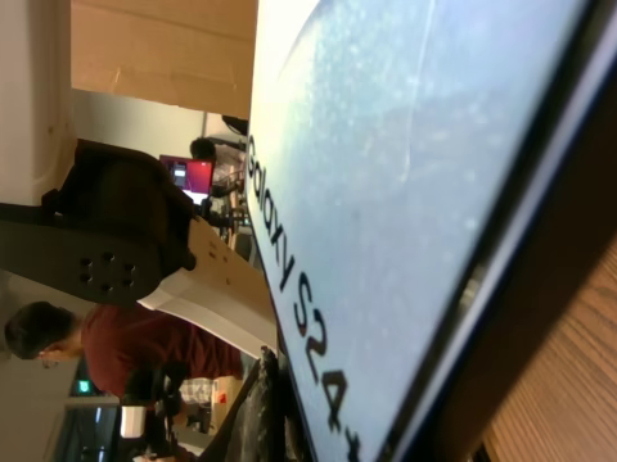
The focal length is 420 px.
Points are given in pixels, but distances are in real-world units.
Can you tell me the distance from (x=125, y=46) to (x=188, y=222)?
55.1 centimetres

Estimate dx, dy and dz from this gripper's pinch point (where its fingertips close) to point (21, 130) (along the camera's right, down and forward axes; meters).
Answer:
(-0.138, -0.083, 0.104)

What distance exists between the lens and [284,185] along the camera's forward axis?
0.066 meters

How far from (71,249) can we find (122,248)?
0.090 feet

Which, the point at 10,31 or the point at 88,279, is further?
the point at 88,279

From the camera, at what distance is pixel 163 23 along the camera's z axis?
2.260 feet

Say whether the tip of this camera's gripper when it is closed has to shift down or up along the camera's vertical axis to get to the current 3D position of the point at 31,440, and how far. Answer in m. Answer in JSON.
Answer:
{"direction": "down", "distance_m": 1.703}

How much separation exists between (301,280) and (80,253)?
21.7 cm

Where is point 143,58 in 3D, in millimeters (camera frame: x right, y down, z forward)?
(-286, -299, 714)

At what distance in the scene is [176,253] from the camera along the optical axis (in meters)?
0.264

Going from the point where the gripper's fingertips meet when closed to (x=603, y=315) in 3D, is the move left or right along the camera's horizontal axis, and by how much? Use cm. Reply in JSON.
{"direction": "right", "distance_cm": 21.3}

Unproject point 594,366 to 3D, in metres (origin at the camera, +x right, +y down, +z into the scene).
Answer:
(0.208, 0.098, 0.301)

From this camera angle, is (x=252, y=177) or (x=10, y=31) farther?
(x=10, y=31)

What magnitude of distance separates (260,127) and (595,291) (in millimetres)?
321

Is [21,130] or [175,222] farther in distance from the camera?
[175,222]

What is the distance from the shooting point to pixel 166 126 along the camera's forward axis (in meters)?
3.379

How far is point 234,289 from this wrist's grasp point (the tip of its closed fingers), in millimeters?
220

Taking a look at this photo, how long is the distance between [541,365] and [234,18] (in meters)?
0.679

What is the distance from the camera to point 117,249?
0.236 m

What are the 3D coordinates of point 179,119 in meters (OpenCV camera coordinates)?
(-1.055, -0.908, 3.388)

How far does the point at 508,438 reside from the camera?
14.55 inches

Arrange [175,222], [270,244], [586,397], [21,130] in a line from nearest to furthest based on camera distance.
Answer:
[270,244] → [21,130] → [175,222] → [586,397]

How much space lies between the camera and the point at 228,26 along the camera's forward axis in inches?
28.07

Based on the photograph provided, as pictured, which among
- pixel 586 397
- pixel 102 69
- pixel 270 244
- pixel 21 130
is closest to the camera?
pixel 270 244

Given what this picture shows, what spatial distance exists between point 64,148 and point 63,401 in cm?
424.3

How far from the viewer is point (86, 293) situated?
0.254 m

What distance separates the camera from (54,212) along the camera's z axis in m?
0.227
